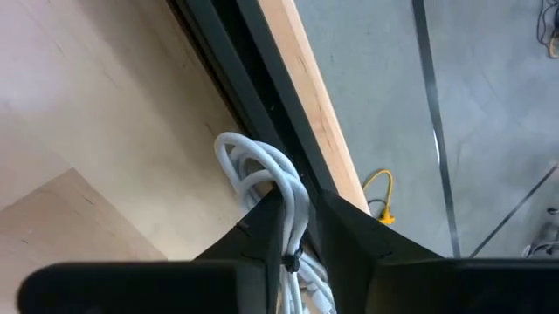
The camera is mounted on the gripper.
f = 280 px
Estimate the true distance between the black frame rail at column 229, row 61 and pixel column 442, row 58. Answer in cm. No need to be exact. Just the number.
165

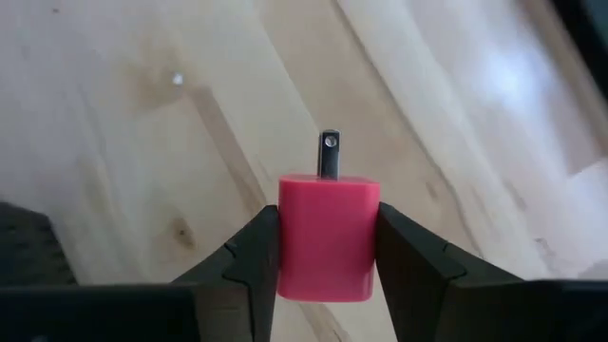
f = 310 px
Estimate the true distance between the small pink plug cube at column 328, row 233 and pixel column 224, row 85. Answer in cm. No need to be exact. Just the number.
12

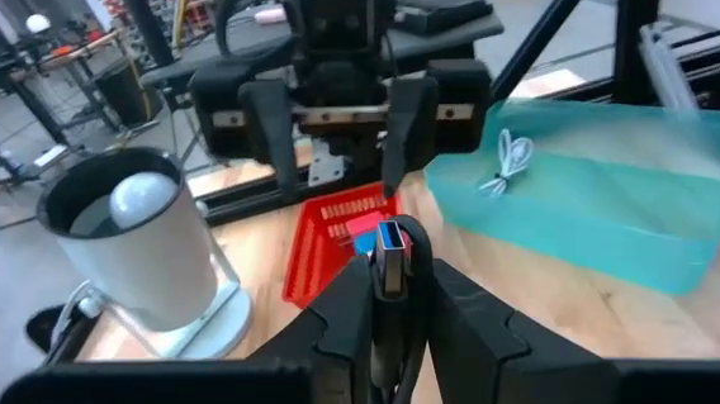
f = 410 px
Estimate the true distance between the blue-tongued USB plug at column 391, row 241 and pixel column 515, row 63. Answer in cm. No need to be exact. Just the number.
47

